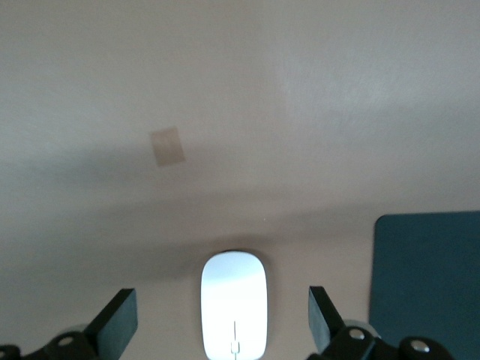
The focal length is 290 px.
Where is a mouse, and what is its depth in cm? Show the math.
Position in the image: (234, 277)
Endpoints: (201, 305), (267, 305)
Span in pixels = 267 − 201 = 66 px
Actual span ≈ 6.0 cm
Distance from the camera = focal length × actual span / span in pixels = 290 × 6.0 / 66 = 26.4 cm
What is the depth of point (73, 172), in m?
0.247
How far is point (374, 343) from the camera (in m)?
0.100
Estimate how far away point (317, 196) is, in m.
0.262
